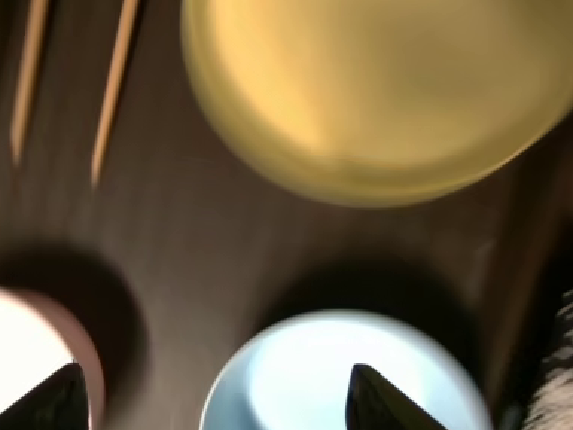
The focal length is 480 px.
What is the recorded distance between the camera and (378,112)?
24.7 cm

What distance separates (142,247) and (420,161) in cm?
14.6

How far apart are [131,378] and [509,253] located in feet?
0.665

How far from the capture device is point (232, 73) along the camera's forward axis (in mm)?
244

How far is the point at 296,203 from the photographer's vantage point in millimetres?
249

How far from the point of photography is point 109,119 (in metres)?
0.246

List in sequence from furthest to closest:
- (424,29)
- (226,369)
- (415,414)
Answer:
(424,29), (226,369), (415,414)

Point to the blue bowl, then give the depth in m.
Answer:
(320, 398), 0.250 m

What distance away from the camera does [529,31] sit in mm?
240

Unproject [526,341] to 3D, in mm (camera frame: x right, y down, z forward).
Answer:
(114, 62, 251)

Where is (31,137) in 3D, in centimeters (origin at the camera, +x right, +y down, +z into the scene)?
(-13.9, -4.3, 24.8)

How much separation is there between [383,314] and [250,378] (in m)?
0.075

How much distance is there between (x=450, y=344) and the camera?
0.825 ft

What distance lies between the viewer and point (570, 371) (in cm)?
25.3

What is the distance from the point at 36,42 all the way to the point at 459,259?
0.245 meters

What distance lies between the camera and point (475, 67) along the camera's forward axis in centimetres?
24.5

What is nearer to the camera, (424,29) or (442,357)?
(442,357)

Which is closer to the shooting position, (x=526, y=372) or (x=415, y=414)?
(x=415, y=414)
